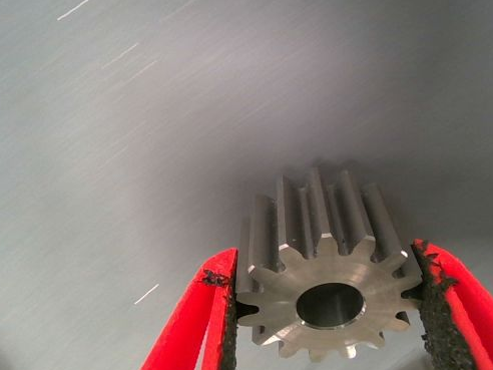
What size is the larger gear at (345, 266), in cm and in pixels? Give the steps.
True size ≈ 3.9 cm
Opposite edges: (240, 259), (419, 271)
Size in the image = √((419 - 240)² + (271 - 259)²) = 179 px
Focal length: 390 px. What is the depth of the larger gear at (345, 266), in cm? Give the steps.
Distance from the camera = focal length · true size / size in the image = 390 · 3.9 / 179 = 8.5 cm
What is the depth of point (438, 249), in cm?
8.3
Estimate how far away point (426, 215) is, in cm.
11.5
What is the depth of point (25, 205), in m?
0.105
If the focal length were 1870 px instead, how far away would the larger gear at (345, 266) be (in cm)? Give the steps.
Distance from the camera = focal length · true size / size in the image = 1870 · 3.9 / 179 = 40.7 cm
